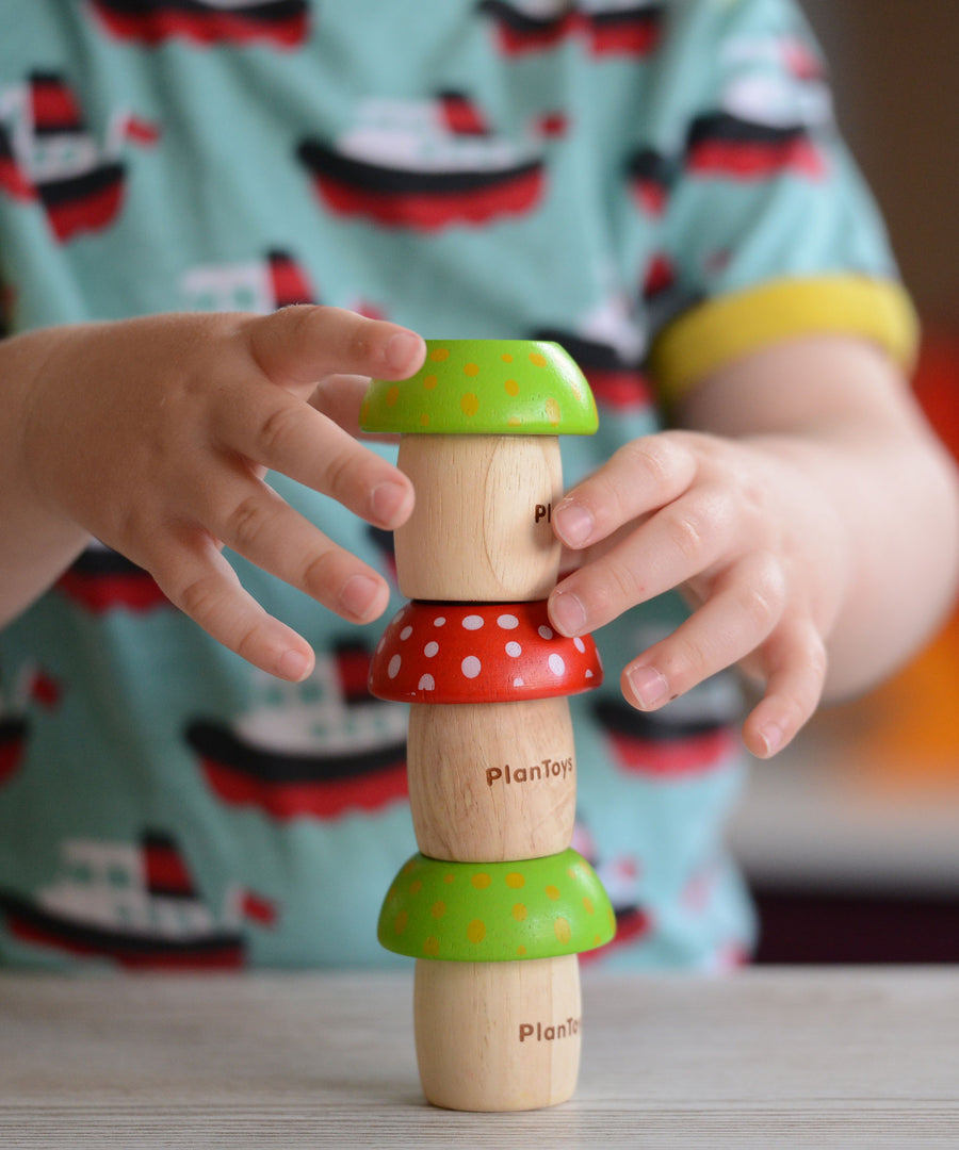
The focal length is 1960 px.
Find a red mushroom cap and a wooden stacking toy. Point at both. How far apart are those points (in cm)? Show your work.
Red mushroom cap: at (481, 656), depth ≈ 41.4 cm
Wooden stacking toy: at (487, 724), depth ≈ 41.9 cm
Gap across the image ≈ 1.5 cm
Depth gap = 41.9 - 41.4 = 0.5 cm
Distance = √(gap across the image² + depth gap²) = √(1.5² + 0.5²) = 1.6 cm
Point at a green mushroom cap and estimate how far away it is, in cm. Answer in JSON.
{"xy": [496, 908], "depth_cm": 41.9}
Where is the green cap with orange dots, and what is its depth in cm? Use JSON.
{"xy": [485, 392], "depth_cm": 40.6}
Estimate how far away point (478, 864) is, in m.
0.426
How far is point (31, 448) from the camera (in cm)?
45.0
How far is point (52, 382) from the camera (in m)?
0.449
